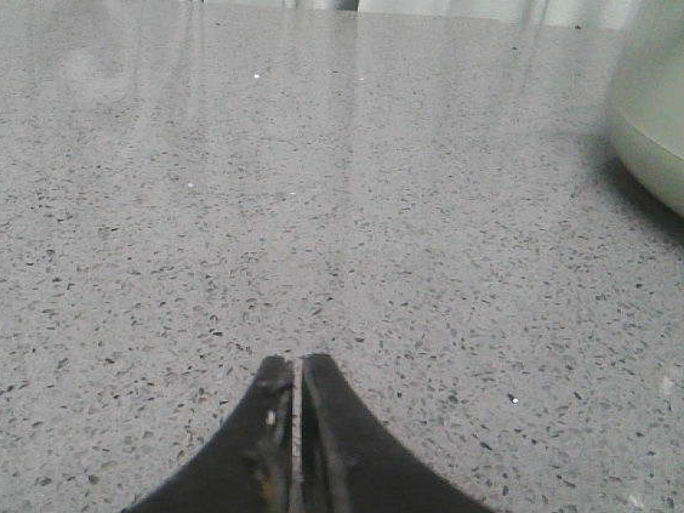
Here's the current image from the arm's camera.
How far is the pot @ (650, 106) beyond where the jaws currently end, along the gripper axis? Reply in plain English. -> Estimated 15.6 cm.
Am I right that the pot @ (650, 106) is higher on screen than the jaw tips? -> Yes.
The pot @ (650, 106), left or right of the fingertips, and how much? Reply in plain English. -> 14.9 cm right, roughly.
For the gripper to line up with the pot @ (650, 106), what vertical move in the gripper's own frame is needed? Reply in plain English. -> 4.3 cm up.
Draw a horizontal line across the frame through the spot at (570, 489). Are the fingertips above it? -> Yes.
